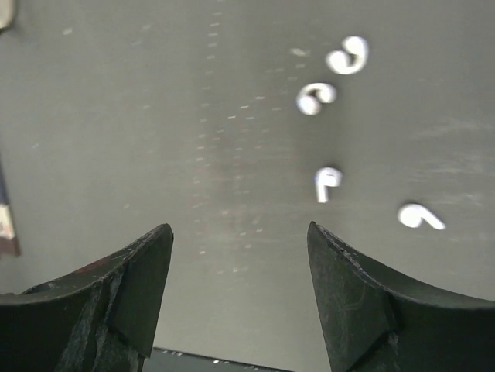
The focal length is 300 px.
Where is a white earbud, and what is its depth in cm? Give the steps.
Position in the image: (354, 46)
Endpoints: (333, 72), (366, 41)
Span in pixels = √((366 - 333)² + (72 - 41)²) = 45 px
Real span ≈ 3.3 cm
Distance = focal length × real span / span in pixels = 300 × 3.3 / 45 = 22.0 cm
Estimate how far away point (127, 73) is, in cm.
32.3
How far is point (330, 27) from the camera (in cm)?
23.7
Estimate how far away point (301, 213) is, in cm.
27.8
